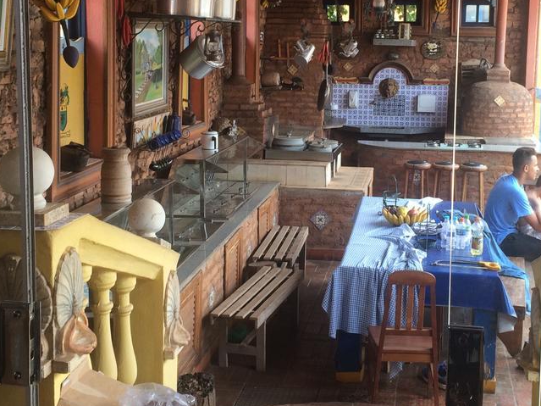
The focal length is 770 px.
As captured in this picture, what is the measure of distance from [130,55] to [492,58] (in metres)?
7.62

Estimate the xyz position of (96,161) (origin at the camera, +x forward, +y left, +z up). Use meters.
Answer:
(5.22, 1.17, 0.28)

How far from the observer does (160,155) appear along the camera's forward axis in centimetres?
671

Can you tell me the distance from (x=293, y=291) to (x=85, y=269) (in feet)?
11.9

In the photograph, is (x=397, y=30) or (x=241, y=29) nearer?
(x=241, y=29)

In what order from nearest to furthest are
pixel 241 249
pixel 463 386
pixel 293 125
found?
pixel 463 386 → pixel 241 249 → pixel 293 125

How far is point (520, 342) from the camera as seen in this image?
5.34 metres

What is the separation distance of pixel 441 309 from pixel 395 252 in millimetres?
475

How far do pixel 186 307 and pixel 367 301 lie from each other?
1.13 meters

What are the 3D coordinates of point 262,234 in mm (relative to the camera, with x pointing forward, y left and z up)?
(7243, 77, -289)

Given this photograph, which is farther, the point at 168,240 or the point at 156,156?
the point at 156,156

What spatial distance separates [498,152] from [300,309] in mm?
4369

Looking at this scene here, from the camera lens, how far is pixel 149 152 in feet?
21.1

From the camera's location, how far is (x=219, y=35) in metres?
6.91

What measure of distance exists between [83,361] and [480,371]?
1.41 metres

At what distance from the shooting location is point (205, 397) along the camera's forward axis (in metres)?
4.26

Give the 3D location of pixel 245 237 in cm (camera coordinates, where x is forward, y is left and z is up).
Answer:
(649, 20, -29)

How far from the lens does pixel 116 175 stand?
522cm

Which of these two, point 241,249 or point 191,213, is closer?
point 191,213

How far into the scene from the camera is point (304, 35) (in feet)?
35.5

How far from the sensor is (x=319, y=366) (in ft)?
18.1

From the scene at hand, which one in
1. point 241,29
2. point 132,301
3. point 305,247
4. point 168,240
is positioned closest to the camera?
point 132,301

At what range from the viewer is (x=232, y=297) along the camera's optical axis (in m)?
5.62
